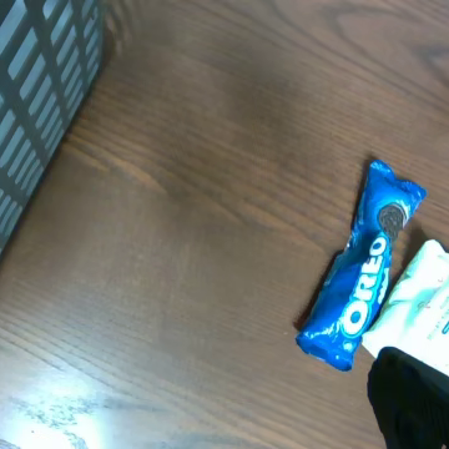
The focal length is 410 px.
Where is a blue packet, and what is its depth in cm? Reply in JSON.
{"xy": [351, 298], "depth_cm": 34.2}
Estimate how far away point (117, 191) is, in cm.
37.7
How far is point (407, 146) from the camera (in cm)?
41.4
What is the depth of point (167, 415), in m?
0.35
